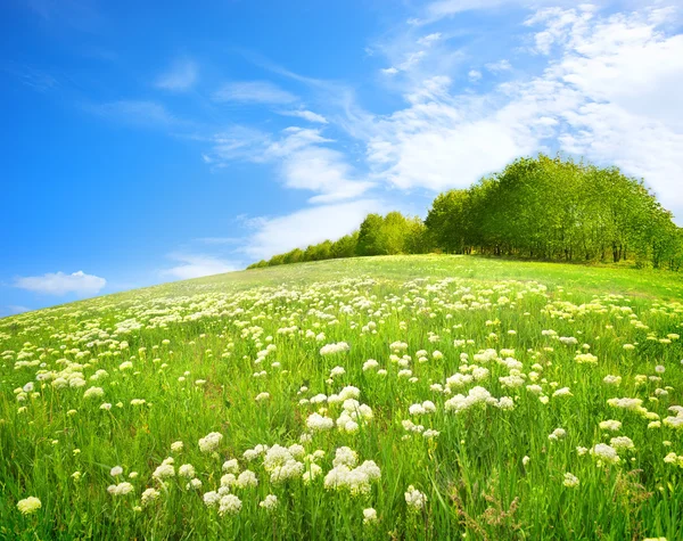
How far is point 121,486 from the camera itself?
2.74m

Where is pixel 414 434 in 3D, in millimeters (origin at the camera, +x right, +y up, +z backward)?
(574, -1281, -3131)

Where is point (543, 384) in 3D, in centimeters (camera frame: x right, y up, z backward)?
(218, -123, -433)

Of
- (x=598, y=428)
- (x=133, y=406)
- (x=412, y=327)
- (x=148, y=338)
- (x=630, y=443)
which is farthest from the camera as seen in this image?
(x=148, y=338)

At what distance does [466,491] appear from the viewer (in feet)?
8.46

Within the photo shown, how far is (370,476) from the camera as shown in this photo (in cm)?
249

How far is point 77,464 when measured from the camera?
3371 millimetres

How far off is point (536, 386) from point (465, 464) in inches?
57.6

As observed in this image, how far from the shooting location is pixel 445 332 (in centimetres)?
647

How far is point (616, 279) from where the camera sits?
23219mm

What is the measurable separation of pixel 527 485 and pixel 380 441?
1.01m

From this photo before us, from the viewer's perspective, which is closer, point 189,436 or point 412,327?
point 189,436

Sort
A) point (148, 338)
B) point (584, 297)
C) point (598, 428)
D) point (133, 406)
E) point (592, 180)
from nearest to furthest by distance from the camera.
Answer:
point (598, 428) < point (133, 406) < point (148, 338) < point (584, 297) < point (592, 180)

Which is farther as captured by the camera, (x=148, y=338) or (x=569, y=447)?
(x=148, y=338)

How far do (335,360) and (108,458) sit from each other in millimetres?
2791

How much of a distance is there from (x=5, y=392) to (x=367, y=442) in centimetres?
585

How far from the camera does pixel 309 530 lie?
2373 mm

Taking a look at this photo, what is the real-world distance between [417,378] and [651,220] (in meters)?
48.1

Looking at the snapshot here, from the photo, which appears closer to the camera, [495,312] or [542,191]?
[495,312]

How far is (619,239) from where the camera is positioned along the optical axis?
143 ft

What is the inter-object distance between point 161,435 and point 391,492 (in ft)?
8.09

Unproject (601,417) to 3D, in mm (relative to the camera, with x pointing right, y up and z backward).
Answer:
(2291, -1293, -3529)

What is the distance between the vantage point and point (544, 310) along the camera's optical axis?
327 inches
